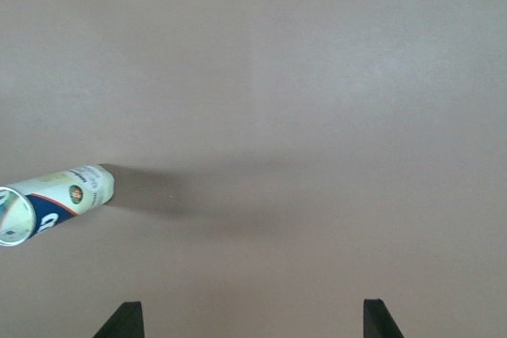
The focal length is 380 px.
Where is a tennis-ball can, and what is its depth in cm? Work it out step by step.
Location: (17, 211)
Edges: (39, 178), (51, 227)
Apparent size = √((51 − 39)² + (227 − 178)²) = 50 px
True size ≈ 6.8 cm
Depth = focal length × true size ÷ apparent size = 380 × 6.8 ÷ 50 = 51.7 cm
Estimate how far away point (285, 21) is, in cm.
58.6
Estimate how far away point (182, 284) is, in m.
0.68
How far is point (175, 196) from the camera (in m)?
0.65
